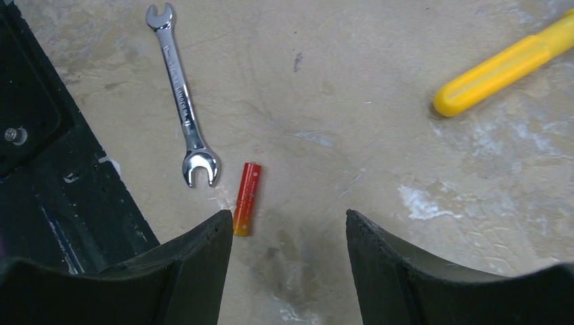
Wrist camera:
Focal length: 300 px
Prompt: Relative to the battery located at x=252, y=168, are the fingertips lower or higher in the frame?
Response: In the frame, the fingertips appear lower than the battery located at x=252, y=168.

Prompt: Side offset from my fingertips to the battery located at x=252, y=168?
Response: 2.2 centimeters to the left or so.

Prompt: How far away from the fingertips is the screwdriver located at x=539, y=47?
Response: approx 15.1 centimeters

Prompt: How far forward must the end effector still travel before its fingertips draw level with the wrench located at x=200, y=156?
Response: 5.0 centimeters forward.

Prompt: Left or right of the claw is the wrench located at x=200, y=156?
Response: The answer is left.

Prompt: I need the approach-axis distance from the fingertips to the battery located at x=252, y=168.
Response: Something like 3.5 centimeters.

